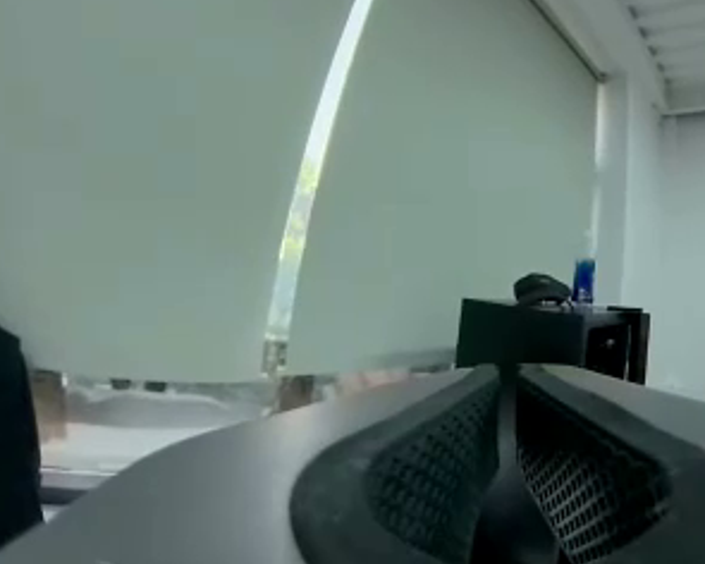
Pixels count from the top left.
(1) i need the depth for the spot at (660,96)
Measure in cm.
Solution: 196.5
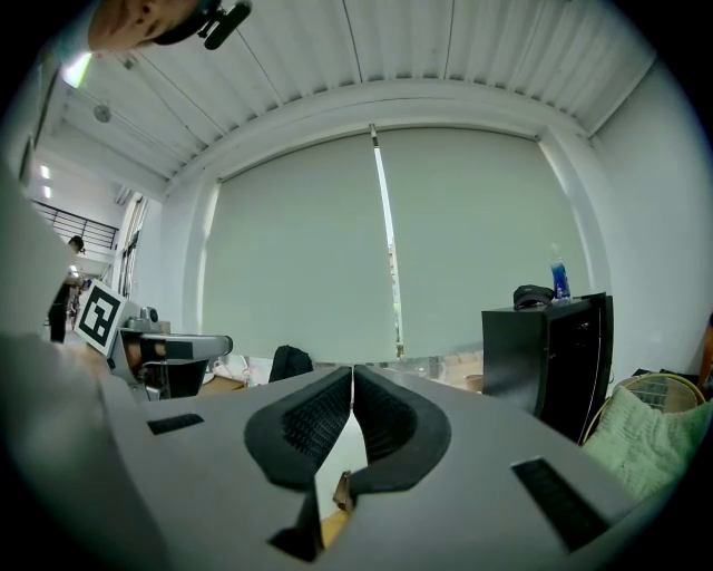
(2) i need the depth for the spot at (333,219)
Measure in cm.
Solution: 114.8
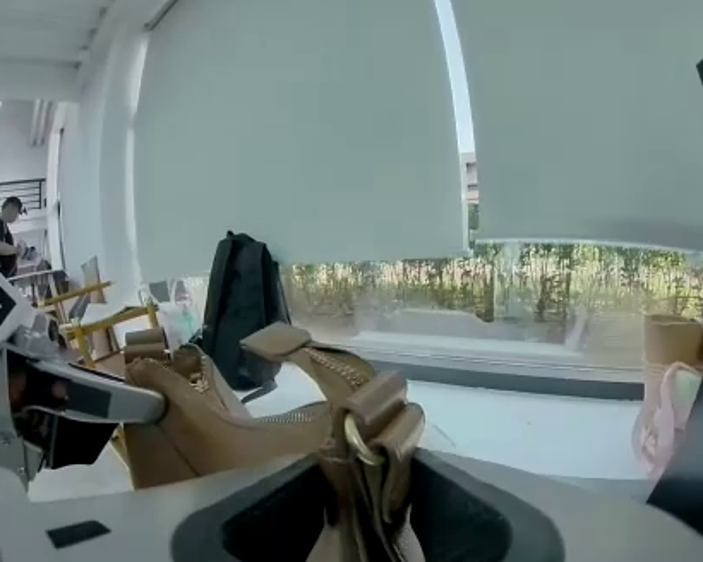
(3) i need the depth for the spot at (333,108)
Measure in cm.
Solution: 67.0
